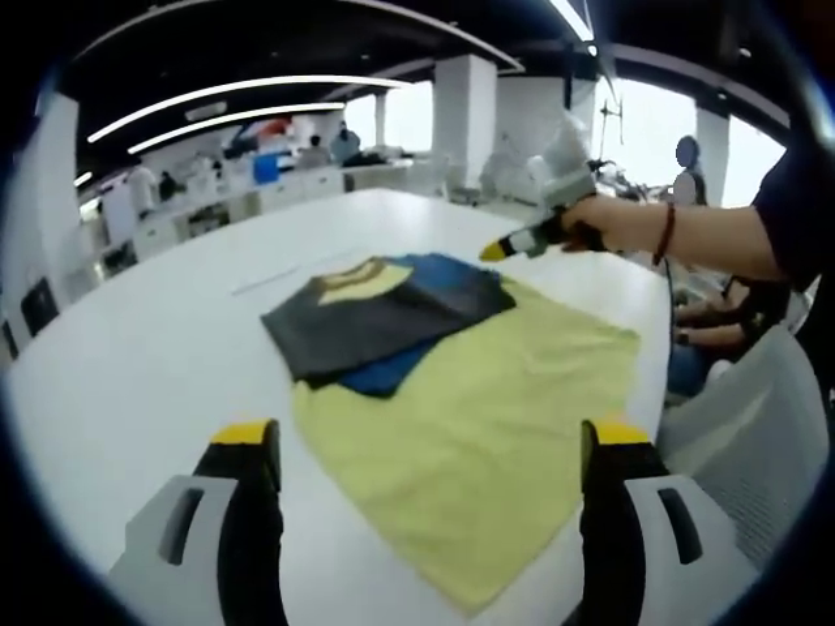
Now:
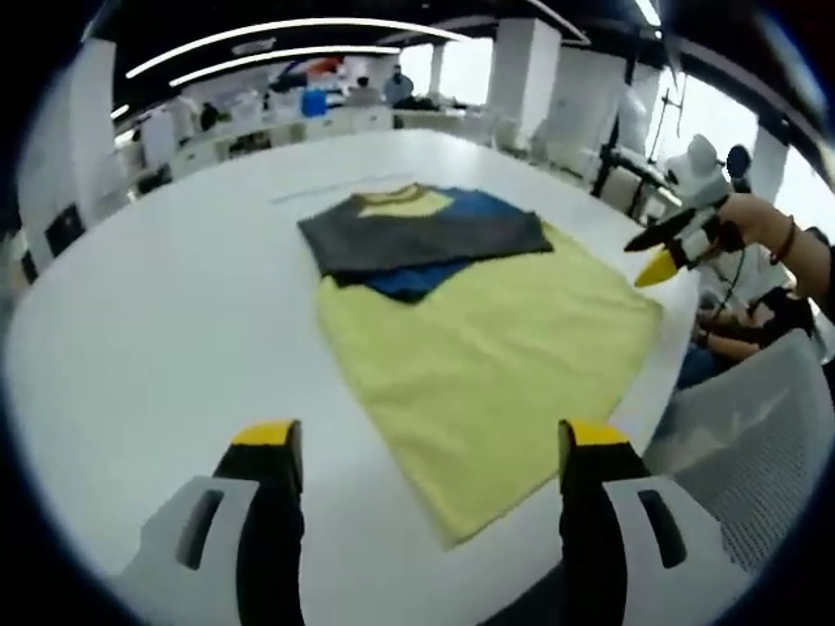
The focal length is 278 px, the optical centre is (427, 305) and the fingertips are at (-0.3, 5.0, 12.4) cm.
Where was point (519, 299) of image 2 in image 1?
[491, 371]
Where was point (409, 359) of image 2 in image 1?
[392, 459]
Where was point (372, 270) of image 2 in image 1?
[341, 369]
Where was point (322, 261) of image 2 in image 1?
[292, 363]
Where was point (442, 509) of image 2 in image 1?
[454, 586]
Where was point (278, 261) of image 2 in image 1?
[248, 364]
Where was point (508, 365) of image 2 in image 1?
[491, 446]
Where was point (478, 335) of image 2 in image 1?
[456, 421]
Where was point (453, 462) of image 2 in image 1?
[455, 547]
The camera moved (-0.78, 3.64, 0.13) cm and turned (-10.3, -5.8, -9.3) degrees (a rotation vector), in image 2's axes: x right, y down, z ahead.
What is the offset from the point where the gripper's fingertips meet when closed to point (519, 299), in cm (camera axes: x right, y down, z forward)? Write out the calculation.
Match in image 1: (491, 371)
Lens distortion: too large to triangulate
Estimated depth: about 26.4 cm
Right of the camera: about 9.2 cm
Down from the camera: about -0.6 cm
From the fingertips = (right, down, depth) - fingertips = (9.2, -0.6, 26.4) - (-0.3, 5.0, 12.4) = (9.5, -5.6, 14.0) cm
Would closing now pinch that exact spot? no
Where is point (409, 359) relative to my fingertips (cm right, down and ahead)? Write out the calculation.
Match in image 1: (392, 459)
Lens distortion: too large to triangulate
Estimated depth: about 20.3 cm
Right of the camera = (x - centre x) * depth / focal length = (409 - 427) * 20.3 / 278 = -1.3 cm
Down from the camera = (y - centre y) * depth / focal length = (359 - 305) * 20.3 / 278 = 3.9 cm
From the fingertips = (right, down, depth) - fingertips = (-1.3, 3.9, 20.3) - (-0.3, 5.0, 12.4) = (-1.0, -1.1, 7.9) cm
Would closing now pinch that exact spot? no
